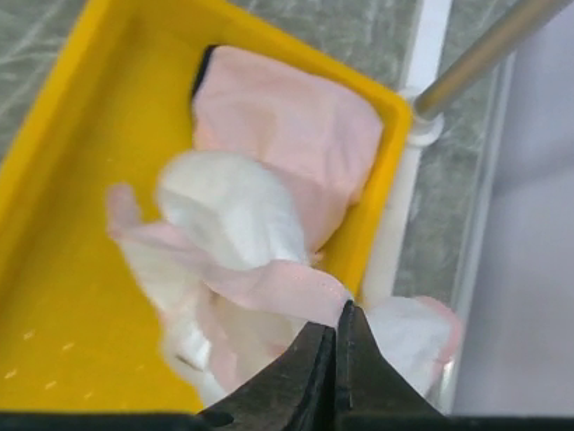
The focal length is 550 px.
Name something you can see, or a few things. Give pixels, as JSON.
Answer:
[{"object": "fabric", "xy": [249, 265]}]

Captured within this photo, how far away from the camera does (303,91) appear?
1.415 feet

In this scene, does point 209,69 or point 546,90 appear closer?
point 209,69

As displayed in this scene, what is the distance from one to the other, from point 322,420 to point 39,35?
444 mm

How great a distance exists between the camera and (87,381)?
40.2 cm

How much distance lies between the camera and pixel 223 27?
0.434 meters

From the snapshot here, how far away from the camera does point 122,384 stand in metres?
0.408

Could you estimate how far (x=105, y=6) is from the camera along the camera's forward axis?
1.299 feet

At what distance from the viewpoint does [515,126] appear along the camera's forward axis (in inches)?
22.84

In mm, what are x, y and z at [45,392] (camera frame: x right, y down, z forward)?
(-165, 122, 394)

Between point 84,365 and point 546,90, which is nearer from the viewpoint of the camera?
point 84,365

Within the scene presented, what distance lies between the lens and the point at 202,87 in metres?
0.446

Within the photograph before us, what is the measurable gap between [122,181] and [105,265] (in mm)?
65

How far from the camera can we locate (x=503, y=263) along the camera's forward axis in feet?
1.730

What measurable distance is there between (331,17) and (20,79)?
0.863 feet

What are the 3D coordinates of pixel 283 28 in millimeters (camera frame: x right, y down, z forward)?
(-2, -165, 503)

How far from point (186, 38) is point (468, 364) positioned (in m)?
0.394

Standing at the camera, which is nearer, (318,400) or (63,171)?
(318,400)
